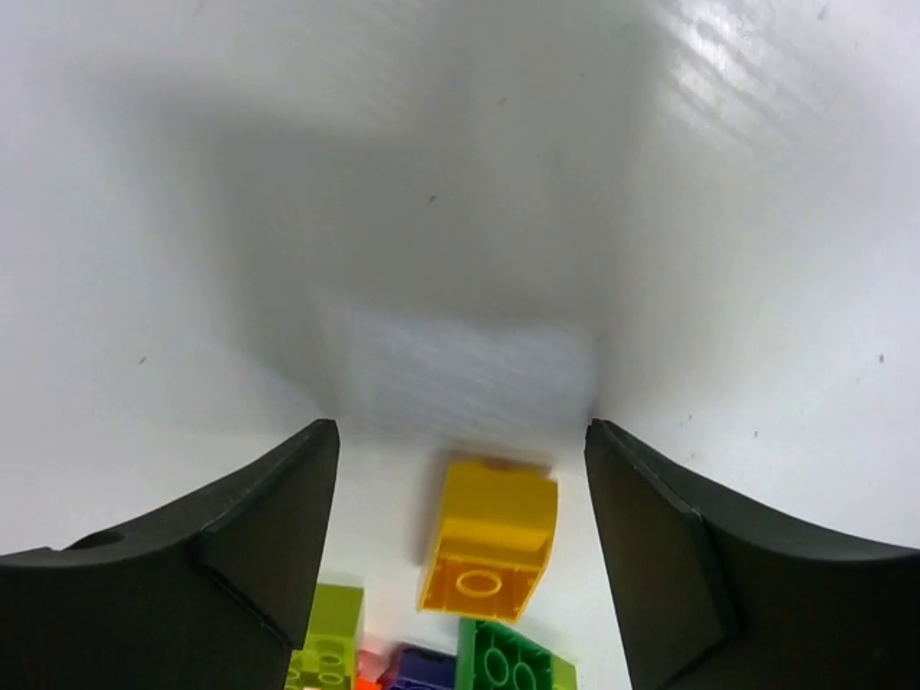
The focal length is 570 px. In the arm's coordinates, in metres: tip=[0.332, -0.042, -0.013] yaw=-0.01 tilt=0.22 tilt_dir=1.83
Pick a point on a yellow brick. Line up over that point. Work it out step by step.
Yellow brick: at (489, 539)
Where the gripper would land: (461, 419)
Offset right in the image: about 0.008 m
Offset up in the image: about -0.027 m
Image right, in the arm's axes = (cos(yaw), sin(yaw)) = (cos(-0.01), sin(-0.01)) = (1.000, -0.010)
Image up, in the arm's axes = (-sin(yaw), cos(yaw)) = (0.010, 1.000)
Move = offset right * image right + offset up * image up = 0.008 * (1.000, -0.010) + (-0.027) * (0.010, 1.000) = (0.008, -0.027) m
Target = tip + move = (0.332, -0.042) + (0.008, -0.027) = (0.340, -0.069) m
Length of the move = sqrt(0.008^2 + (-0.027)^2) = 0.028 m
Lined up before moving (within 0.02 m)? 0.028 >= 0.02, so no
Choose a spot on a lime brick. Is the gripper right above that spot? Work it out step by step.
Lime brick: at (328, 633)
Where the gripper would land: (461, 419)
Offset right in the image: about -0.047 m
Offset up in the image: about -0.089 m
Image right, in the arm's axes = (cos(yaw), sin(yaw)) = (cos(-0.01), sin(-0.01)) = (1.000, -0.010)
Image up, in the arm's axes = (-sin(yaw), cos(yaw)) = (0.010, 1.000)
Move = offset right * image right + offset up * image up = -0.047 * (1.000, -0.010) + (-0.089) * (0.010, 1.000) = (-0.048, -0.089) m
Target = tip + move = (0.332, -0.042) + (-0.048, -0.089) = (0.284, -0.131) m
Length of the move = sqrt((-0.048)^2 + (-0.089)^2) = 0.101 m
Lined up (within 0.02 m)? 0.101 >= 0.02, so no
